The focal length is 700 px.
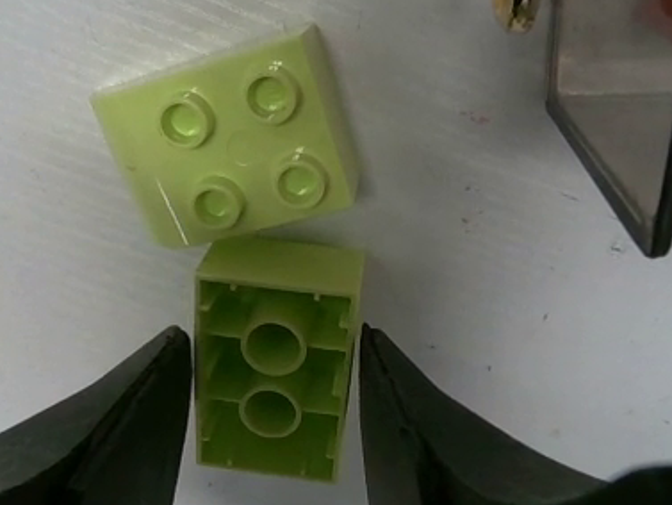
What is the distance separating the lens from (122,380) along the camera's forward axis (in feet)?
0.358

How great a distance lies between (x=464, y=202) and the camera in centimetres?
14.5

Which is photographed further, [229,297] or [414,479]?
[229,297]

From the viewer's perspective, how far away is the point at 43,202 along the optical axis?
15.4 cm

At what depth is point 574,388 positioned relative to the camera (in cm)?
16.1

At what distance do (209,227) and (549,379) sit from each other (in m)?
0.086

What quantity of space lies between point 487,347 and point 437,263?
24mm

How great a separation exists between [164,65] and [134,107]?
18 millimetres

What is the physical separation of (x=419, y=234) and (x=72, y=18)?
0.083 meters

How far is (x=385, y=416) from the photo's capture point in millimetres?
114

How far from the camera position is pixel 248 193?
12.8cm

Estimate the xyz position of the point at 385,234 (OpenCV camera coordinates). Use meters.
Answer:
(0.010, -0.004, 0.150)

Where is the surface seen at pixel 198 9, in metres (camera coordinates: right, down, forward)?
(-0.026, -0.047, 0.134)

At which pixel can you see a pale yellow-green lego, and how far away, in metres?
[277, 400], 0.145 metres

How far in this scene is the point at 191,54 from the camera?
0.451 feet

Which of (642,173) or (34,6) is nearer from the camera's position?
(642,173)

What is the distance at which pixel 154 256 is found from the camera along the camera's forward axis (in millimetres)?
157

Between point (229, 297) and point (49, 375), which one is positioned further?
point (49, 375)
